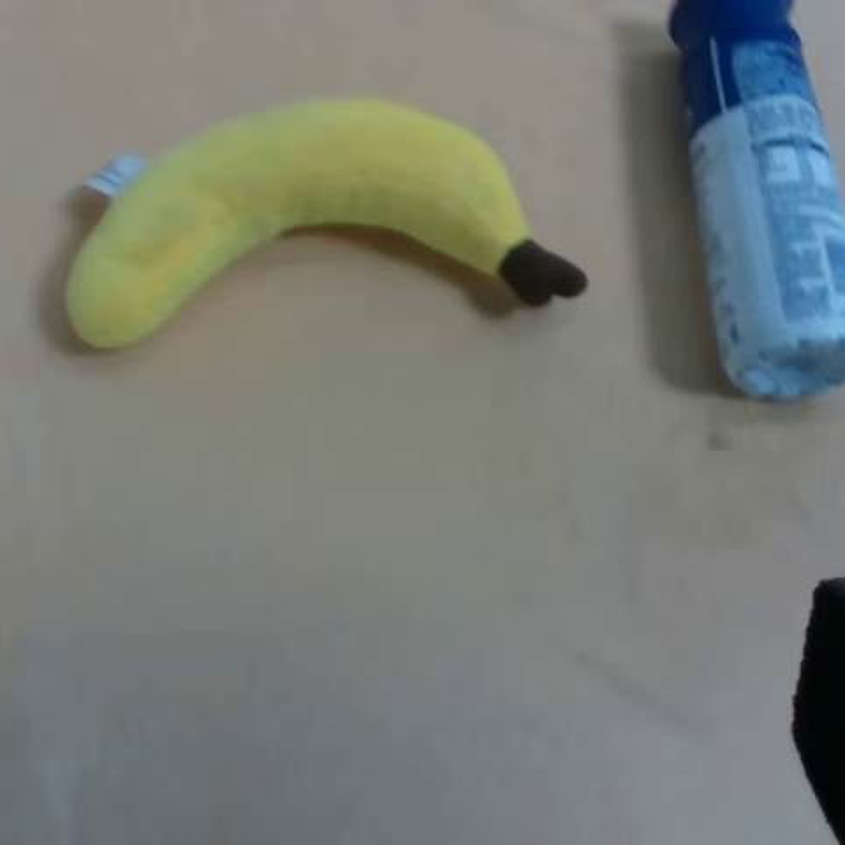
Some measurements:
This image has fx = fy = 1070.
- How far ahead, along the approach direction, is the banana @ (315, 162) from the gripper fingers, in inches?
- about 11.2 in
